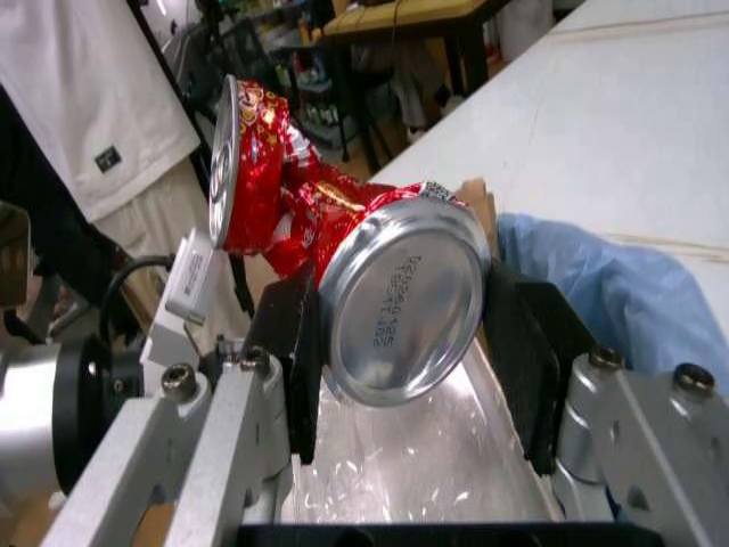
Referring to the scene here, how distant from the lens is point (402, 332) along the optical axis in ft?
0.43

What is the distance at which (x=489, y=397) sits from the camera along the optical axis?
271mm

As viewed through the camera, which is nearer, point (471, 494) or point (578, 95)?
point (471, 494)

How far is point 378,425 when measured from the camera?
29.4 centimetres

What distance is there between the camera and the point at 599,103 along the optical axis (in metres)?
0.45

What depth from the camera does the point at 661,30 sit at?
19.30 inches

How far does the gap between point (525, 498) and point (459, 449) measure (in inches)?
1.89

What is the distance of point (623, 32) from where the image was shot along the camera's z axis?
1.733ft

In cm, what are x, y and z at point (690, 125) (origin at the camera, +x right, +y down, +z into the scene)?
(33.1, -11.1, 36.3)

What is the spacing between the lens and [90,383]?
23.3 centimetres

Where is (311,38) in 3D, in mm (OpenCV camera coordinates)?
(-338, -1246, 2592)

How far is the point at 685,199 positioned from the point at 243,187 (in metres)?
0.37

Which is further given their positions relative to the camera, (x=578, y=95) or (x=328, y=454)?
(x=578, y=95)

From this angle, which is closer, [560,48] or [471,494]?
[471,494]

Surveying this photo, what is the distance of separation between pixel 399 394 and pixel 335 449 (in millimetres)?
177

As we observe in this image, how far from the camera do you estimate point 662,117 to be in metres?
0.39

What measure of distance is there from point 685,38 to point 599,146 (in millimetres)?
194

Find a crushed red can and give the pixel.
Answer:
(388,286)
